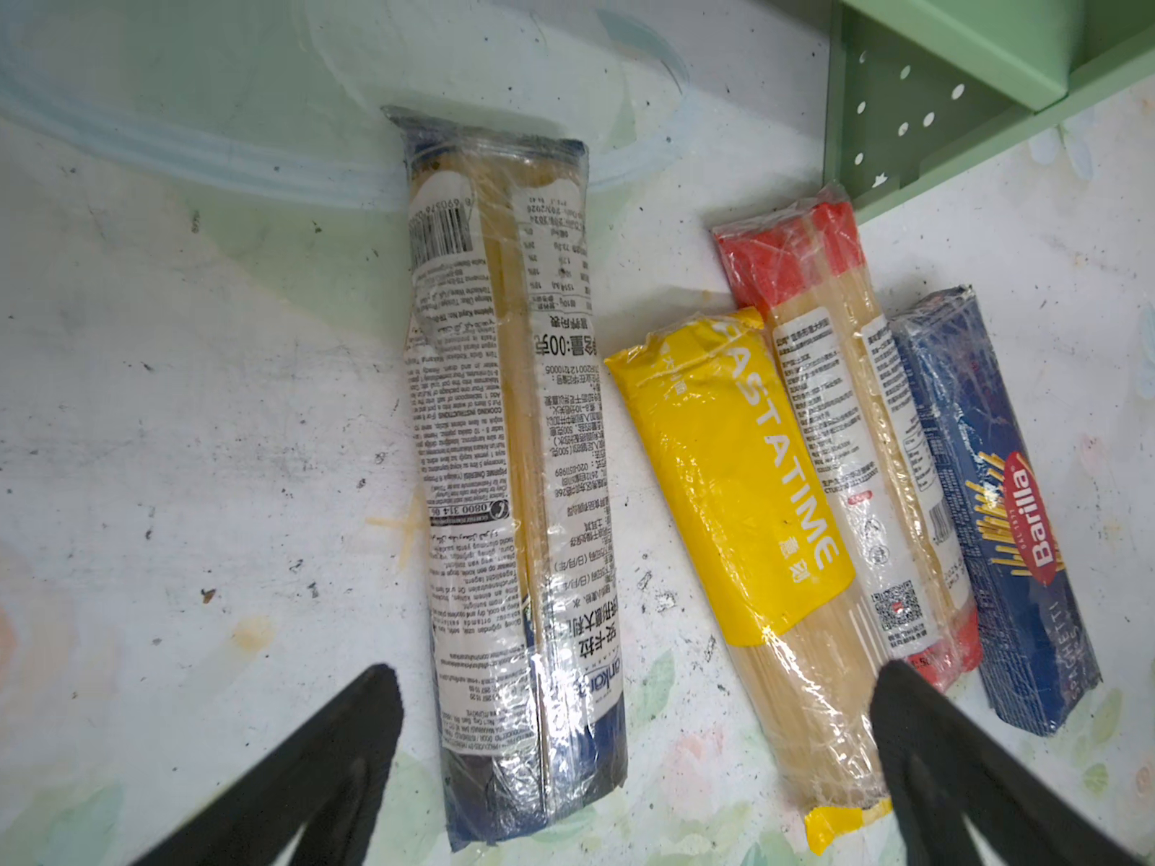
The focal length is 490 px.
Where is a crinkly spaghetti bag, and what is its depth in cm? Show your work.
Position in the image: (1039, 669)
Opposite edges: (918, 304), (1058, 728)
Span in pixels = sqrt((1058 - 918)^2 + (728 - 304)^2) = 447 px
Actual span: about 27.1 cm
Depth = focal length * actual span / span in pixels = 490 * 27.1 / 447 = 29.7 cm
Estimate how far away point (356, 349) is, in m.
0.200
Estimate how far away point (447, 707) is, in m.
0.189
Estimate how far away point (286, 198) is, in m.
0.192
